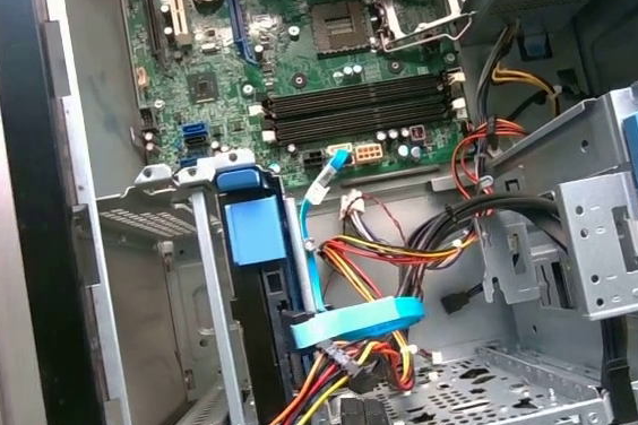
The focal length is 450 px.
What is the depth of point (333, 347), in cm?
18.0
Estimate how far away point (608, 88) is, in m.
0.343
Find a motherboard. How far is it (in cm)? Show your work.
Pixel: (265, 61)
Edges: (135, 78), (462, 78)
Apparent size = 462 - 135 = 327 px
Actual size: about 24.0 cm
Distance from the camera = focal length * actual size / apparent size = 450 * 24.0 / 327 = 33.0 cm
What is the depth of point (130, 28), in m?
0.333
